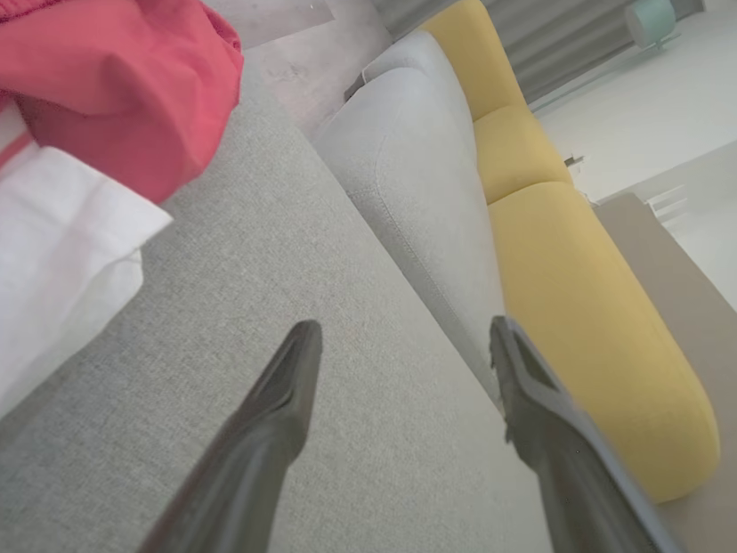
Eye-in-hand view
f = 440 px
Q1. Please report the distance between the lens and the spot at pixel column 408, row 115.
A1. approximately 39.0in

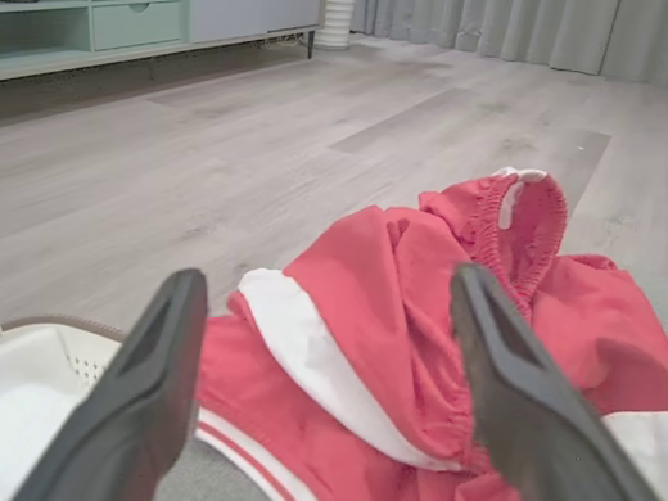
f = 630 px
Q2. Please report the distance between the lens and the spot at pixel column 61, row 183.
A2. approximately 57.9in

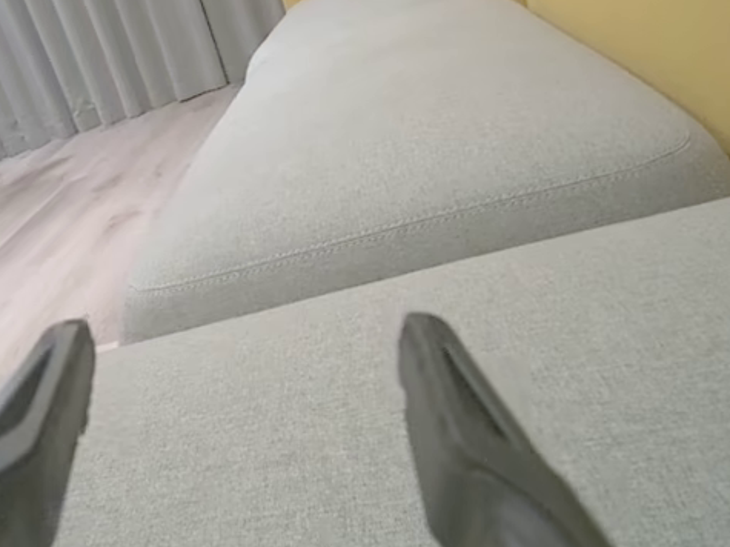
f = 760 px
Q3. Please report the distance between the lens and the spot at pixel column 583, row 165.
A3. approximately 25.8in

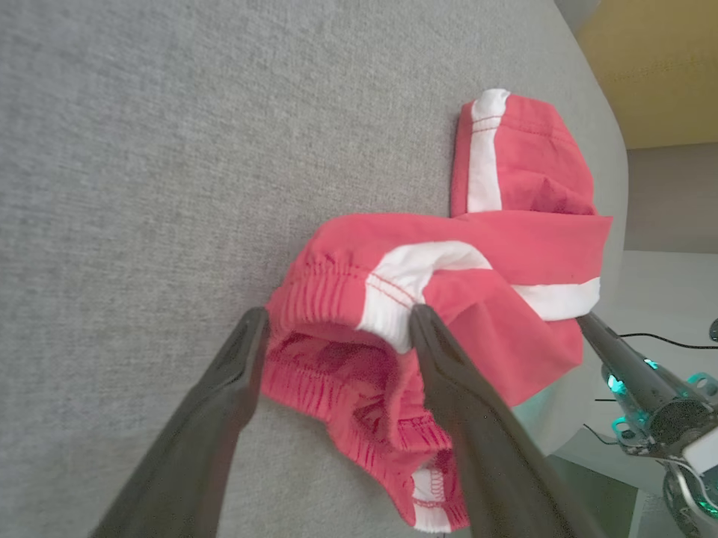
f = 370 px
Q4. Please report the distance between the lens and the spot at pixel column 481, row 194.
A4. approximately 7.5in

